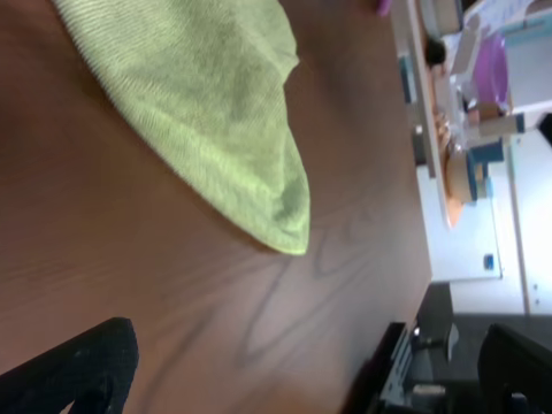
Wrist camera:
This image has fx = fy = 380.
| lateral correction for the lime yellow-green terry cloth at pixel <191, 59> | left |
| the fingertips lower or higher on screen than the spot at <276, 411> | higher |
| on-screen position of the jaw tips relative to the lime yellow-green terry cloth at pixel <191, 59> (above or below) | below |
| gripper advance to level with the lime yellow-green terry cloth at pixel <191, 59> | 20.0 centimetres |
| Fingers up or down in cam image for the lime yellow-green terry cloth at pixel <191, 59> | up |
